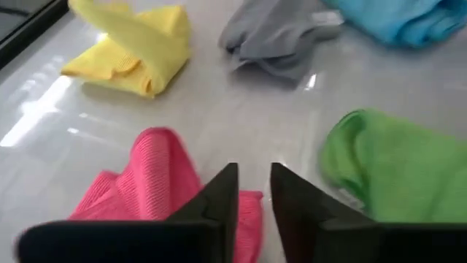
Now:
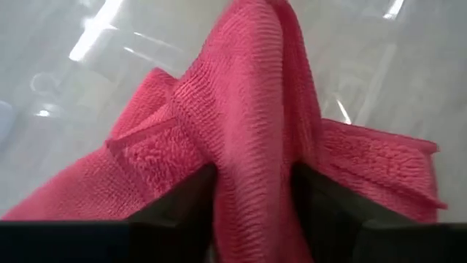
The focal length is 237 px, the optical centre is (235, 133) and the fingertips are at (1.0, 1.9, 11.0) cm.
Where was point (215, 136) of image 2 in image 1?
[136, 205]
